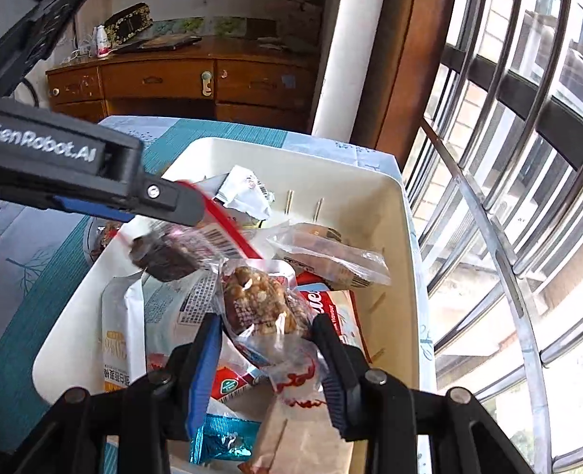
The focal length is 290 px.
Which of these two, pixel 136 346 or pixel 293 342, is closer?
pixel 293 342

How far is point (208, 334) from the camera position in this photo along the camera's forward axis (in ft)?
0.32

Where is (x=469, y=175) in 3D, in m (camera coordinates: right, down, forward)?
(0.302, -0.104, 0.421)

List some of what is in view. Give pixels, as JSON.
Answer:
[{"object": "clear nut packet", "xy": [262, 305]}]

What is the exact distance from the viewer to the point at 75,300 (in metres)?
0.16

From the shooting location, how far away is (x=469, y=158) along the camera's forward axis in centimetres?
42.6

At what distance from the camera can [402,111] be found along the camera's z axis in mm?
634

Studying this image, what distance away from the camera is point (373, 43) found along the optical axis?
598 mm

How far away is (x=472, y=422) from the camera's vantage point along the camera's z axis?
5.3 cm

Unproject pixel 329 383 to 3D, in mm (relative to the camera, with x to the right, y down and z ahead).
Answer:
(13, 48, 88)

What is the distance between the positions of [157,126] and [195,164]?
11.79 inches

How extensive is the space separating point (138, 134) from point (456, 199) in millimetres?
630

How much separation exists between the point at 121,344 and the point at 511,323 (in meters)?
0.41

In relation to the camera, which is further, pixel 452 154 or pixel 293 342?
pixel 452 154

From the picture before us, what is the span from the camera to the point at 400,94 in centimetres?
60.6

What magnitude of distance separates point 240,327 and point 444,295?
129.7 centimetres

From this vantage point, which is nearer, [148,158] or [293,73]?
[148,158]

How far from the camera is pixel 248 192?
0.884 feet
